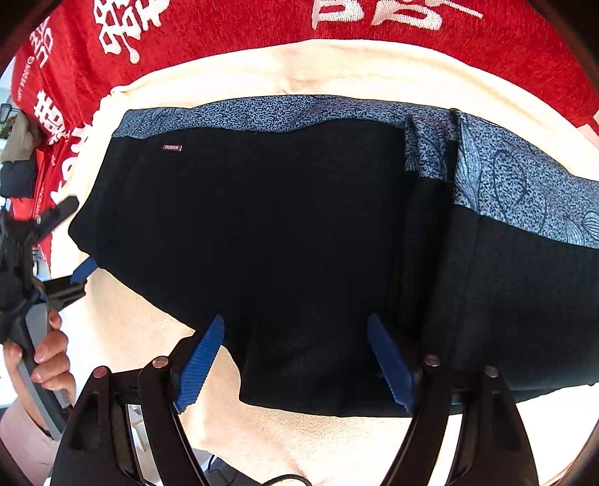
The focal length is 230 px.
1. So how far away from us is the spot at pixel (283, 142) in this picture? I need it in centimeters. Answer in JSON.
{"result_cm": 14}
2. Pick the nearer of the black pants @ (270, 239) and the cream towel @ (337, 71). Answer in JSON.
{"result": "black pants"}
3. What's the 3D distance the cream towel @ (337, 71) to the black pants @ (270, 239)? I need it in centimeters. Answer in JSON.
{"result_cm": 18}
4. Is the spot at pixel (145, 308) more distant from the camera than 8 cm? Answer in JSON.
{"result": true}
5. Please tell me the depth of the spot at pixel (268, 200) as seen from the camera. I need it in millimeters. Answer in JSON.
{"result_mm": 140}
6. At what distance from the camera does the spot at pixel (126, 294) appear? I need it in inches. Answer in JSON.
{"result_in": 9}
